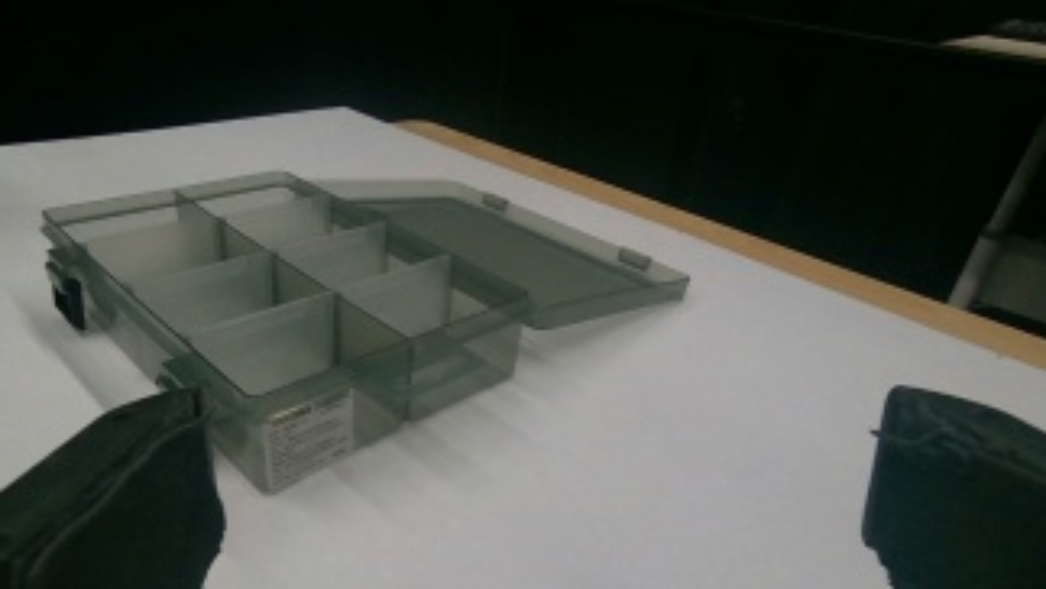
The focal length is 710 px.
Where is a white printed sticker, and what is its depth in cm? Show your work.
Location: (306, 432)
Opposite edges: (267, 454), (350, 426)
Size in pixels = √((350 − 267)² + (454 − 426)²) = 88 px
True size ≈ 3.1 cm
Depth = focal length × true size ÷ size in pixels = 710 × 3.1 ÷ 88 = 25.0 cm
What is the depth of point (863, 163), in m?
1.425
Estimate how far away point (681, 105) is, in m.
1.421
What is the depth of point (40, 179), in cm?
47.5
